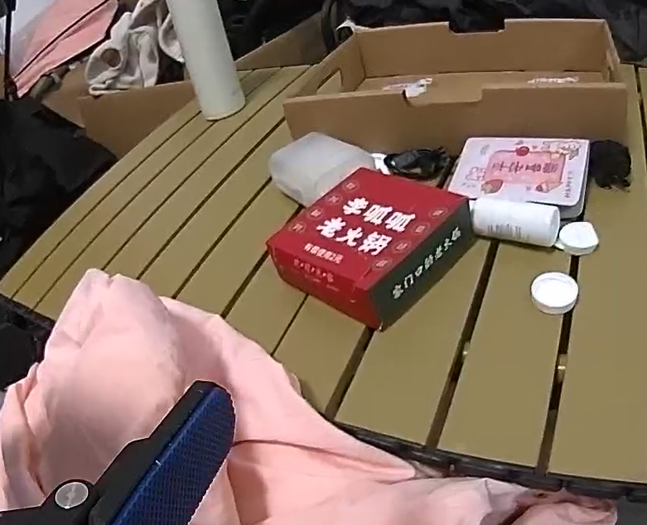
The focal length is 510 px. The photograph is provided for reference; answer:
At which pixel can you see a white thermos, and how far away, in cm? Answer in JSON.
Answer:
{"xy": [203, 44], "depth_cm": 59.5}

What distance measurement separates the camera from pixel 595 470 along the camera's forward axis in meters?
0.209

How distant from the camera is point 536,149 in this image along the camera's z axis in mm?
366

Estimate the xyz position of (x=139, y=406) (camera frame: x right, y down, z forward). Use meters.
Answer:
(-0.086, 0.065, 0.215)

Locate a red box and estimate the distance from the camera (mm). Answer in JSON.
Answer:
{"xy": [373, 243], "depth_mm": 329}

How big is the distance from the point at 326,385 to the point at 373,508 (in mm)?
99

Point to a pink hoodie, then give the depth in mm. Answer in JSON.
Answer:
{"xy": [257, 503], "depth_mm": 223}

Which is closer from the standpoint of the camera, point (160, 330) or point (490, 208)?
point (160, 330)

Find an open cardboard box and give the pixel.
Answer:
[456,89]

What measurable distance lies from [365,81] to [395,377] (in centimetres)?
44.9

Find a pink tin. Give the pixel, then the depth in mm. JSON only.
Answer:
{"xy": [526, 168], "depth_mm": 359}

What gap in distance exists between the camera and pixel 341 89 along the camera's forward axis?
0.572 meters

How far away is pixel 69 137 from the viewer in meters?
0.903

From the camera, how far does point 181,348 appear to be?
25.6cm

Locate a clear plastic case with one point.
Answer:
[311,168]

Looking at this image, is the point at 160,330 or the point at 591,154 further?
the point at 591,154

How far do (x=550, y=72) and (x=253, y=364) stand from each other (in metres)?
0.478

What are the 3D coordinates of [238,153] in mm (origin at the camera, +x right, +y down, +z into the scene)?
(-100, -121, 566)

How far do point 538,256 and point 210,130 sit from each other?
46.4cm

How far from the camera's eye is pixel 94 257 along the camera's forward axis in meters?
0.489

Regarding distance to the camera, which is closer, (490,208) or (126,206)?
(490,208)

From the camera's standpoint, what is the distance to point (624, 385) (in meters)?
0.237

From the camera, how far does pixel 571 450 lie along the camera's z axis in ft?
0.727
